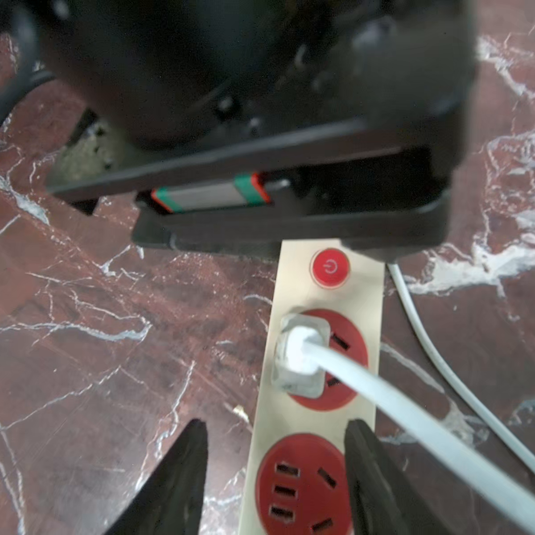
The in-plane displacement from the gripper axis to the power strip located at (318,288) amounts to 0.018 meters right and 0.022 meters up.
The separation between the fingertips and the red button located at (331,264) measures 0.067 meters.
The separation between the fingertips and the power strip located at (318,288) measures 0.056 meters.
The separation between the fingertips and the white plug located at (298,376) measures 0.020 meters.
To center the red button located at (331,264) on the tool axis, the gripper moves 0.023 meters right and 0.029 meters up.
